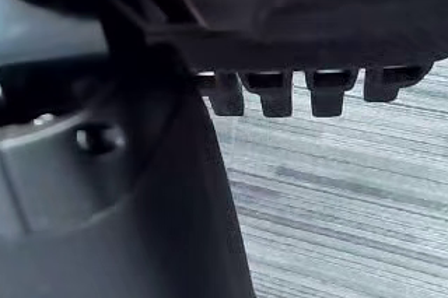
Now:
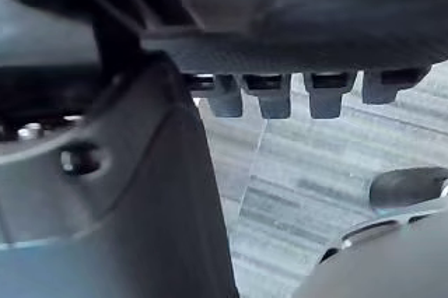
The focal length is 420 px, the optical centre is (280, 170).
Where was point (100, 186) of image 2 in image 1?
moved
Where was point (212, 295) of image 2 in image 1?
on the gripper
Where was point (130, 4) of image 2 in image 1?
on the gripper
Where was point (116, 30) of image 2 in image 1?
on the gripper
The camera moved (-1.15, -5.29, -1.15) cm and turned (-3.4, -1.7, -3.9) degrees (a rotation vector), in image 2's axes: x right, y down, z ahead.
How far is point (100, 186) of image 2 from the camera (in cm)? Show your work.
Same point in image 1: it moved, so can't triangulate
Estimated depth ≈ 4.7 cm
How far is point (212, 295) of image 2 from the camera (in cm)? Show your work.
Same point in image 1: it moves with the camera, so can't triangulate
Estimated depth ≈ 6.3 cm
